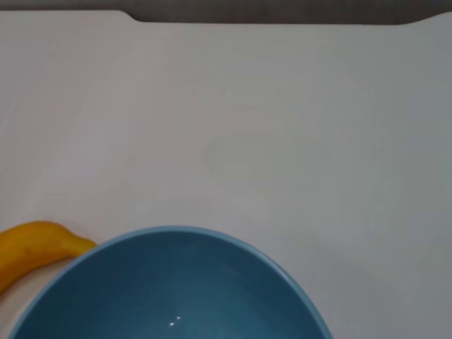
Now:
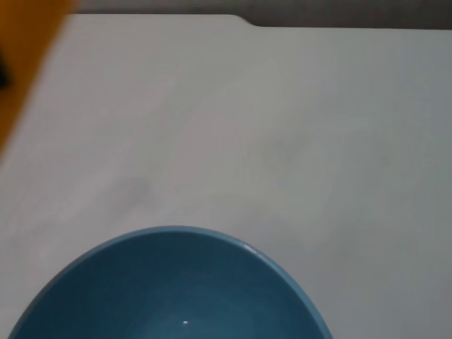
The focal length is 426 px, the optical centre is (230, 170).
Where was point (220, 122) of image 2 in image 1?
[91, 112]
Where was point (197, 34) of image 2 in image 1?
[75, 28]
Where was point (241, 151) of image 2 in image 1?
[109, 139]
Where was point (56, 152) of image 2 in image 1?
out of view
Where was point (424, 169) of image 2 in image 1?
[267, 146]
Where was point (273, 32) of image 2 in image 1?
[148, 26]
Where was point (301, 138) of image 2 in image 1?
[166, 124]
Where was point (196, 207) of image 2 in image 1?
[61, 194]
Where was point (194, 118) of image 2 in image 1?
[66, 109]
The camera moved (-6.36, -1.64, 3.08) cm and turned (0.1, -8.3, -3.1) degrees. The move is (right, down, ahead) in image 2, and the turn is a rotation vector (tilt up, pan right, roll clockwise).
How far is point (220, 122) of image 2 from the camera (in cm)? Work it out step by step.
Match in image 1: (91, 112)
Lens distortion: small
Corrected for the turn = (91, 112) rotated by (-0.1, 8.3, 3.1) degrees = (160, 109)
Disparity in x = 160 − 220 = -60 px
Pixels from centre = 160 − 230 = -70 px
Depth = (focal length × move right − pixels from centre × move ahead) / disparity = (426 × (-6.36) − (-70) × 3.08) / (-60) = (-2709.36 − (-215.6)) / (-60) = -2493.76 / (-60) = 41.6 cm
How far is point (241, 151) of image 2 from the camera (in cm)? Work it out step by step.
Match in image 1: (109, 139)
Lens distortion: small
Corrected for the turn = (109, 139) rotated by (-0.1, 8.3, 3.1) degrees = (175, 136)
Disparity in x = 175 − 241 = -66 px
Pixels from centre = 175 − 230 = -55 px
Depth = (focal length × move right − pixels from centre × move ahead) / disparity = (426 × (-6.36) − (-55) × 3.08) / (-66) = (-2709.36 − (-169.4)) / (-66) = -2539.96 / (-66) = 38.5 cm
